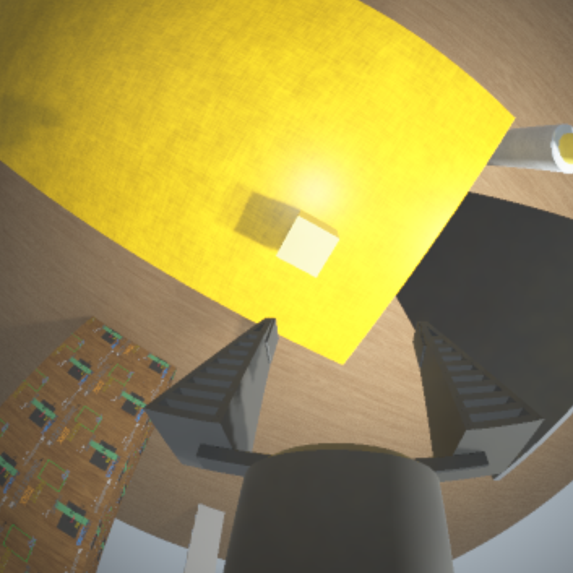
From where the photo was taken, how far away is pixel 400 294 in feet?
3.892

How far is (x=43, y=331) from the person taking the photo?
158.1 centimetres

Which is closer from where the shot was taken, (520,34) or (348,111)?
(348,111)

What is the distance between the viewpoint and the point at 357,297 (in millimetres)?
470

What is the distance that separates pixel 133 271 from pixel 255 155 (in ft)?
3.835

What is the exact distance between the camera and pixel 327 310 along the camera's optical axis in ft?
1.588

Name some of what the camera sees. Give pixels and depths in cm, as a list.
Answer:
- cube (309,244): 38.4 cm

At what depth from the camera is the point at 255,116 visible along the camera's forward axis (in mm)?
382

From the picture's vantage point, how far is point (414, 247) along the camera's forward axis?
0.429 meters

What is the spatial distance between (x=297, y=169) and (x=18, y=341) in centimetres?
251.7

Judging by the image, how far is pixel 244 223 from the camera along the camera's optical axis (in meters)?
0.443

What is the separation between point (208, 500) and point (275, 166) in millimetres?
2730

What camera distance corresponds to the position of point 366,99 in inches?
14.02

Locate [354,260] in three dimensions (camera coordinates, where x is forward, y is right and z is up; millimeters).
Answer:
(448, 103, 40)

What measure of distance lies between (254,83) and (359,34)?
168 mm

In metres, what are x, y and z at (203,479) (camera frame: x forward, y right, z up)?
(1.967, -0.711, -1.469)

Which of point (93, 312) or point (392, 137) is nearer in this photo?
point (392, 137)

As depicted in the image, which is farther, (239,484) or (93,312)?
(239,484)
